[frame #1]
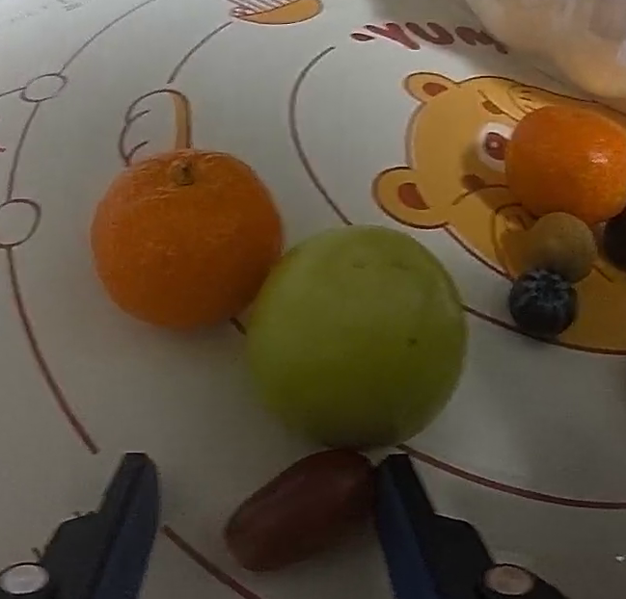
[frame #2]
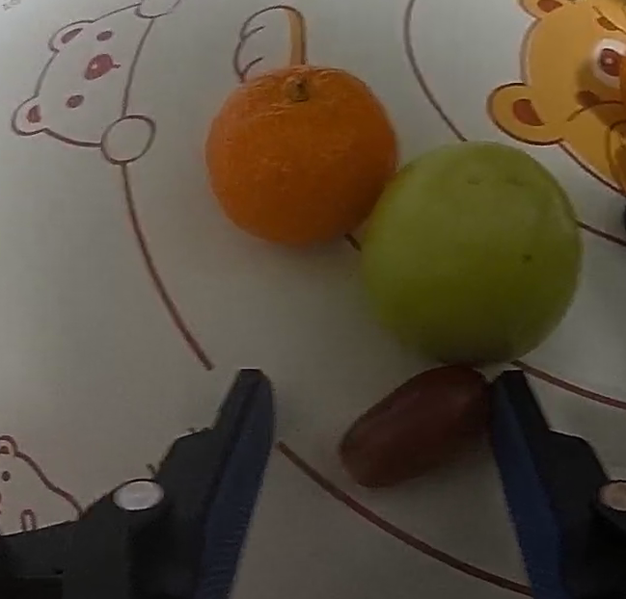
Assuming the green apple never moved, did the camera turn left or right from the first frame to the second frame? Left
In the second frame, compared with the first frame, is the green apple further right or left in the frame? Right
